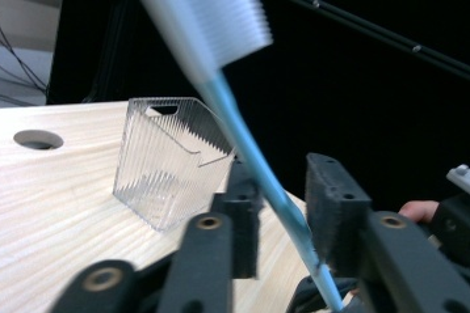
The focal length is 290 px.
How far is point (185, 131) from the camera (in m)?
0.370
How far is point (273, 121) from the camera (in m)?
1.004
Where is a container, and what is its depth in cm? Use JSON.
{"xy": [166, 157], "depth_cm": 27.3}
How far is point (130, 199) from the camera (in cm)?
31.1
